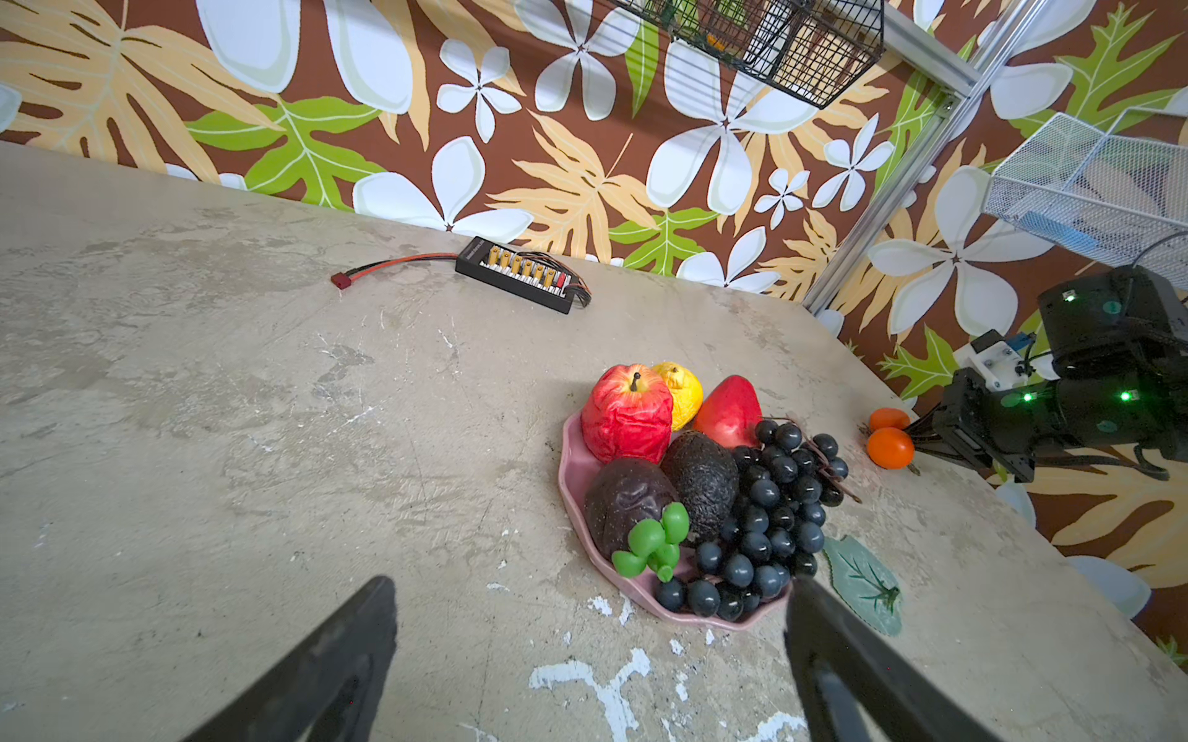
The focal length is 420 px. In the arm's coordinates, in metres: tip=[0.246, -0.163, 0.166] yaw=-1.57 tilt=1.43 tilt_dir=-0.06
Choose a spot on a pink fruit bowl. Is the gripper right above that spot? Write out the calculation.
Pink fruit bowl: pixel (573, 450)
Where the gripper would land: below the picture
Offset right in the picture ≈ 0.036 m
Offset up in the picture ≈ 0.177 m
Picture right, in the arm's axes = (cos(yaw), sin(yaw)) = (cos(-1.57), sin(-1.57)) = (0.001, -1.000)
Picture up, in the arm's axes = (-sin(yaw), cos(yaw)) = (1.000, 0.001)
Move = offset right × picture right + offset up × picture up = 0.036 × (0.001, -1.000) + 0.177 × (1.000, 0.001) = (0.177, -0.036) m
Target = tip + move = (0.246, -0.163) + (0.177, -0.036) = (0.423, -0.199) m
Length of the move = √(0.177² + (-0.036)²) = 0.181 m
Lined up (within 0.02 m)? 0.181 ≥ 0.02, so no
